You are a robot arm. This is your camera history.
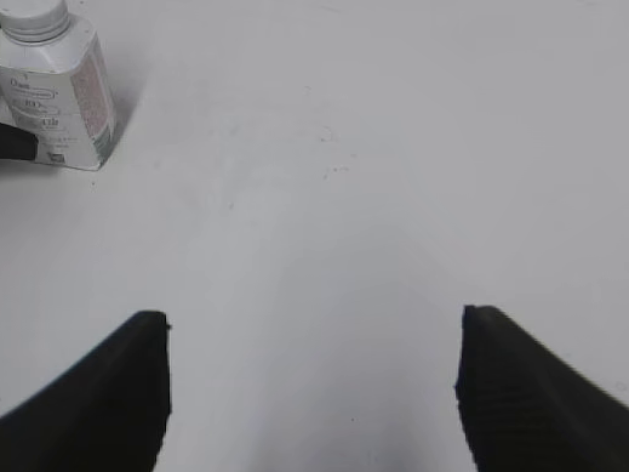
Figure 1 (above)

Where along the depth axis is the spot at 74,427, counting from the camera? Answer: About 7.9 cm
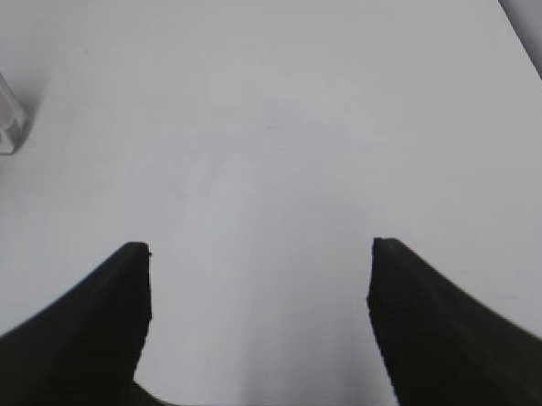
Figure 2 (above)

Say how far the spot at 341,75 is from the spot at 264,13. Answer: About 16.3 cm
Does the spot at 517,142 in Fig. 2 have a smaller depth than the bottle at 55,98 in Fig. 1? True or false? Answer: False
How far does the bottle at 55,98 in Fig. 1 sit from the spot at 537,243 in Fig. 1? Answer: About 34.7 cm
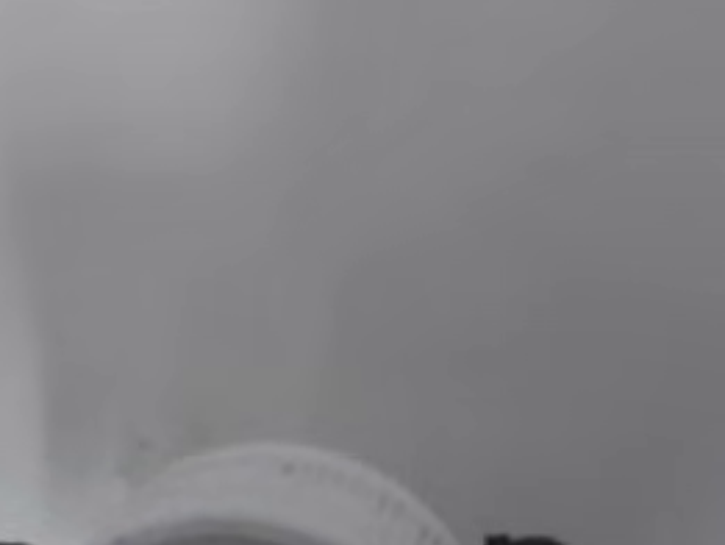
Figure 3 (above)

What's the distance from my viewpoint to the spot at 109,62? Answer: About 12.6 cm
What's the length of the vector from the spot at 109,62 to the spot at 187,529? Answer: About 4.5 cm
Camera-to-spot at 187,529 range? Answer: About 10.9 cm
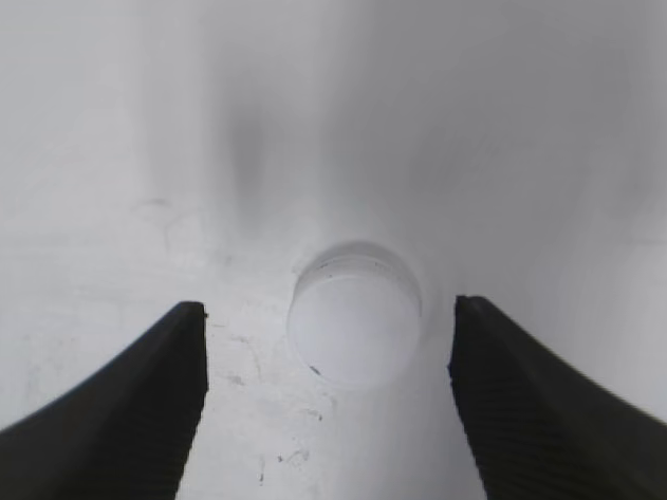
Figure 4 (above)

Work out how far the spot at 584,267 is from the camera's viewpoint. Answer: About 14.6 cm
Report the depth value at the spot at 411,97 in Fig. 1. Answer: About 51.9 cm
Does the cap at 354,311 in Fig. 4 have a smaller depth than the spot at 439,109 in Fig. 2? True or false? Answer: True
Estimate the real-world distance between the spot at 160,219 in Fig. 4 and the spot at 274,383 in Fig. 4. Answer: About 6.3 cm
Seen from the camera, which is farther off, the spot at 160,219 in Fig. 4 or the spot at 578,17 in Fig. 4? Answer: The spot at 160,219 in Fig. 4
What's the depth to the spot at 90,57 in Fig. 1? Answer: About 38.7 cm
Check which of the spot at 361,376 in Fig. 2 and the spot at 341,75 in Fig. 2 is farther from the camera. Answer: The spot at 341,75 in Fig. 2
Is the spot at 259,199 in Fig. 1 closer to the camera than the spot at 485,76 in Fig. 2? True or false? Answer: True
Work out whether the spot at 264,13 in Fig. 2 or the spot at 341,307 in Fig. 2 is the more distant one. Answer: The spot at 264,13 in Fig. 2
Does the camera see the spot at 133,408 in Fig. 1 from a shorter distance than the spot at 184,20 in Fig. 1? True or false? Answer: True
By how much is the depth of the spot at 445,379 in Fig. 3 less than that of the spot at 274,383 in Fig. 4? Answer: 3.8 cm
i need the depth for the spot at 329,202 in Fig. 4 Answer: About 14.7 cm
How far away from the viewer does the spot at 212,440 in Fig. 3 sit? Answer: About 13.4 cm
